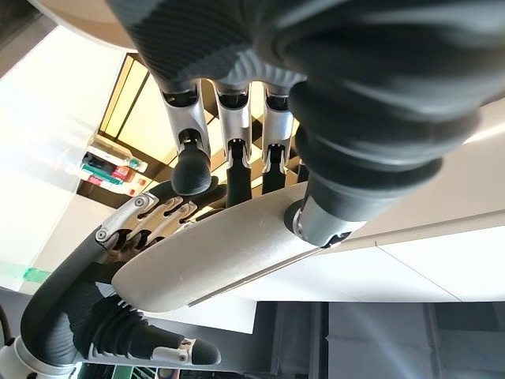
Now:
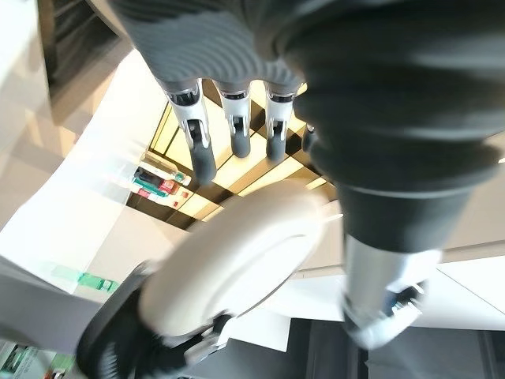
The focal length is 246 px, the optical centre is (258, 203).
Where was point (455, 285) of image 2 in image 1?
[399, 264]
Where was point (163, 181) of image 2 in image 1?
[116, 167]
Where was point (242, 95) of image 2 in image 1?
on the gripper
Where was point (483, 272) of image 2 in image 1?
[421, 252]
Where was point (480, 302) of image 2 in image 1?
[421, 278]
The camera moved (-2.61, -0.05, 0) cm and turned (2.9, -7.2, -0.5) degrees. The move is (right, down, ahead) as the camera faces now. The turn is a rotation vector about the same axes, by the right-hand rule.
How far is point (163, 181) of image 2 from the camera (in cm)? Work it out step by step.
Same point in image 1: (116, 167)
Lens distortion: small
With the camera's turn undone = (116, 167) rotated by (-2.9, 7.2, 0.5) degrees = (156, 180)
Disparity in x = 156 − 163 = -7 px, too small to triangulate
Estimated depth ≈ 94.7 cm
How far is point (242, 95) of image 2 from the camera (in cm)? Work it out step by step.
Same point in image 1: it moves with the camera, so can't triangulate
Estimated depth ≈ 13.8 cm
